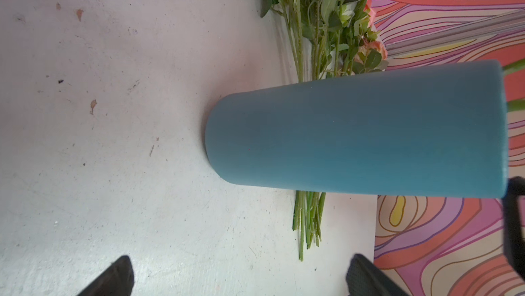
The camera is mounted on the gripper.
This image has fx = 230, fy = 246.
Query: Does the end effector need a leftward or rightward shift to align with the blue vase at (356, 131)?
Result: Right.
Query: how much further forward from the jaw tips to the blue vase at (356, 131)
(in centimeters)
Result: Approximately 6.5 cm.
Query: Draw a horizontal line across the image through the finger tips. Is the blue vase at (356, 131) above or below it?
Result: Above.
